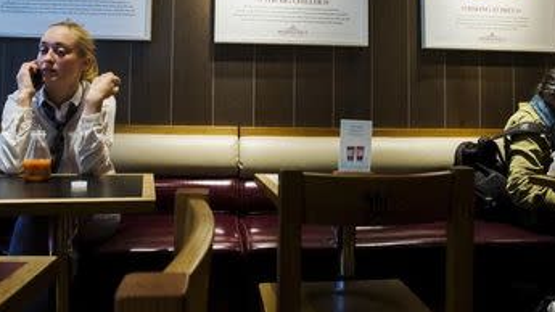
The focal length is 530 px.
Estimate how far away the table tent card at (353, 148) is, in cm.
170.1
